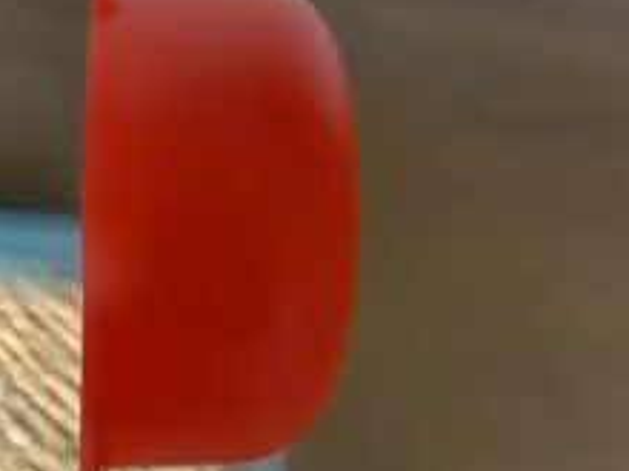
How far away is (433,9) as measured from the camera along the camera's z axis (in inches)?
16.29

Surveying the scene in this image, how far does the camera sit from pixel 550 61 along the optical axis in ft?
1.418

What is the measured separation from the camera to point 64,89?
13.38 inches

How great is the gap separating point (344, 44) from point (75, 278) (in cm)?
17.3

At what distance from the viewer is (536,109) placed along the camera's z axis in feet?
1.392

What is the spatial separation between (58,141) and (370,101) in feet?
0.421

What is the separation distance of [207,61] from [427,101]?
1.025 feet

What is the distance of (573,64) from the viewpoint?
1.432 ft

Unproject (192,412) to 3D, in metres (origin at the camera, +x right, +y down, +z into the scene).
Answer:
(-0.012, 0.018, 0.092)

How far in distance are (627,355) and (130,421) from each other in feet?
1.179

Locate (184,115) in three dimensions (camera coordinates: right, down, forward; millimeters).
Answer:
(-13, -12, 94)

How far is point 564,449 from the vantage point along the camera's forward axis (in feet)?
1.303

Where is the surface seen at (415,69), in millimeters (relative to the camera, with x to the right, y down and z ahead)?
(38, -66, 405)

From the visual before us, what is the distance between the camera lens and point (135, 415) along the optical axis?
89 mm

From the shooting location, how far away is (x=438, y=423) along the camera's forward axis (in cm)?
37.7

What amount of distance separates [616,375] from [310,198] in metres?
0.344

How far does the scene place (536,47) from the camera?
431 millimetres
